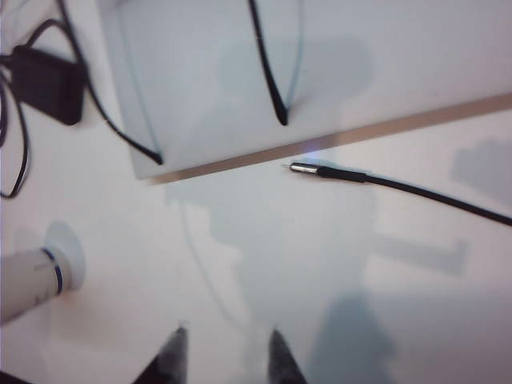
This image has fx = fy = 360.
What is the remaining forward travel for the fingers to reach the charger plug at pixel 306,168? 0.136 metres
The charger plug at pixel 306,168, left or right of the fingertips, and how much? 0.034 metres right
